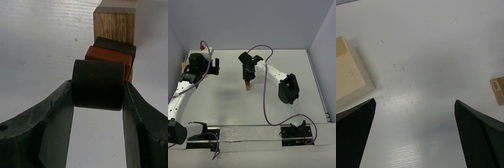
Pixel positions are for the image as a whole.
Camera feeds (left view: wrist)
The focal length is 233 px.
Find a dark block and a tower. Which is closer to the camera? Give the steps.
Dark block: at (98, 78), depth ≈ 13.8 cm
Tower: at (115, 23), depth ≈ 16.5 cm
Comparison: 13.8 < 16.5
Closer to the camera: dark block
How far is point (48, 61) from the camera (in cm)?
26.2
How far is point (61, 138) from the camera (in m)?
0.109
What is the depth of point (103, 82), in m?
0.137
